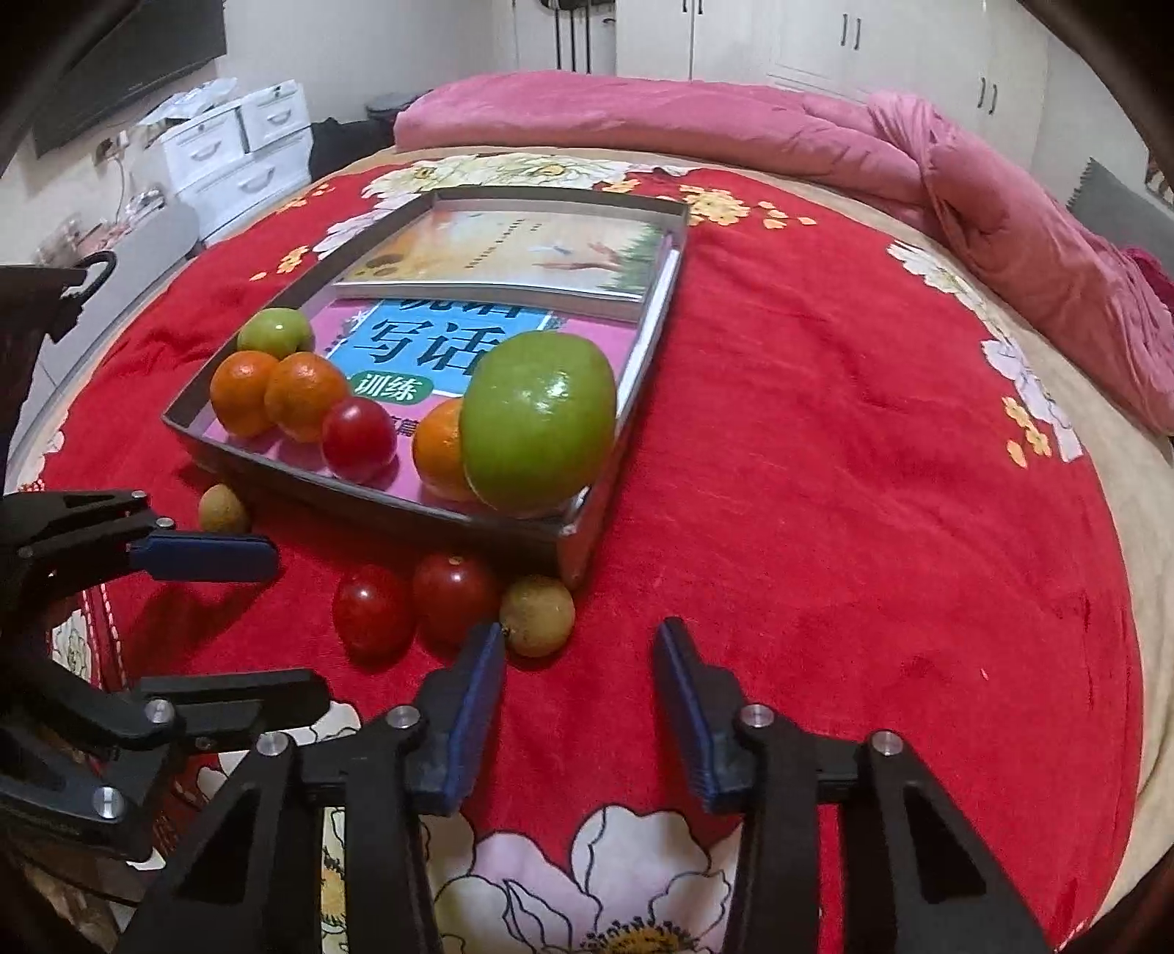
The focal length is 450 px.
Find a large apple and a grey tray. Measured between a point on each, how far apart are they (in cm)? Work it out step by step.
Large apple: at (539, 434), depth ≈ 10.3 cm
Grey tray: at (352, 494), depth ≈ 12.6 cm
Gap in the image plane ≈ 6.2 cm
Depth gap = 12.6 − 10.3 = 2.3 cm
Straight-line distance = √(gap in the image plane² + depth gap²) = √(6.2² + 2.3²) = 6.6 cm
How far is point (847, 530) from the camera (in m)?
0.149
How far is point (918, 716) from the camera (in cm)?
10.7
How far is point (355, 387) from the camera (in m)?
0.196
